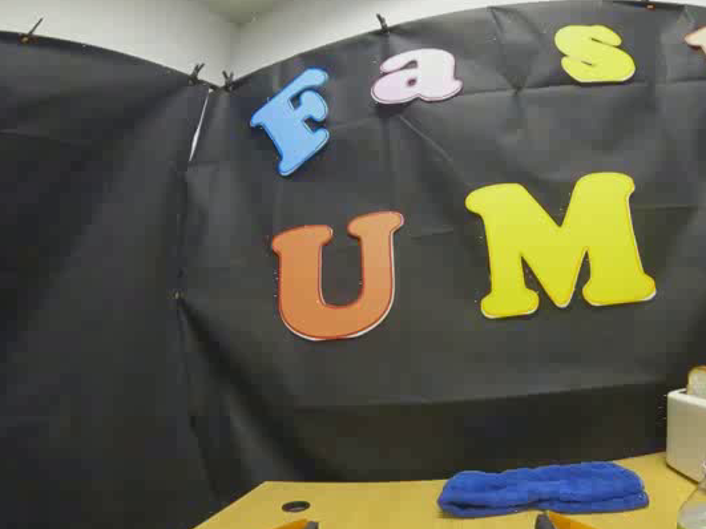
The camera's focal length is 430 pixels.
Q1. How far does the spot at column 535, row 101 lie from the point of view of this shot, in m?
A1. ~0.840 metres

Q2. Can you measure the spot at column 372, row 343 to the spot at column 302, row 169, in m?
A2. ~0.527 metres

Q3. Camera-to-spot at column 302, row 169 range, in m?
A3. ~1.041 metres

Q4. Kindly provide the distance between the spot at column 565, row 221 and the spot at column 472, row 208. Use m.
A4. ~0.186 metres

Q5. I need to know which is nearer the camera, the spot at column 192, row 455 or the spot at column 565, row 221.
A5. The spot at column 565, row 221

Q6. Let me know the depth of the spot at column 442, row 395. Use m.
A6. ~0.738 metres

